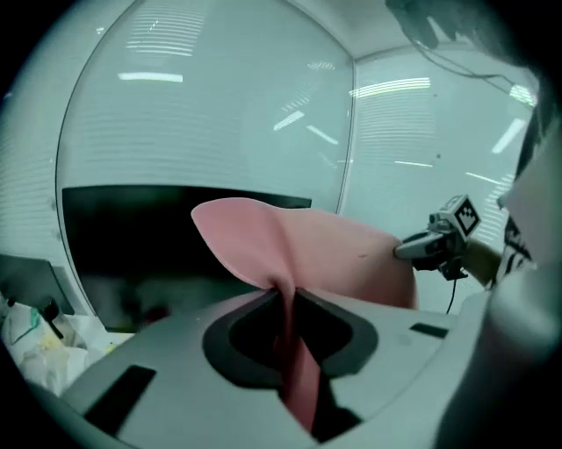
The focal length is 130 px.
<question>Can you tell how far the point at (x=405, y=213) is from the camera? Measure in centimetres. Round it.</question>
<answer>52 cm</answer>
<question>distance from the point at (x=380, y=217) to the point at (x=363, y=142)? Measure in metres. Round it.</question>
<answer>0.46 m</answer>
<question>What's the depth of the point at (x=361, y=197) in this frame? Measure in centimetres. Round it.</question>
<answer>71 cm</answer>
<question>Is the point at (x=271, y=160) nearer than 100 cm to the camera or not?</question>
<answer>Yes</answer>
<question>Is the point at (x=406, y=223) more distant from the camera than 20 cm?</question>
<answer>Yes</answer>
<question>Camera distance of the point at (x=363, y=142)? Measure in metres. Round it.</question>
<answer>0.66 m</answer>
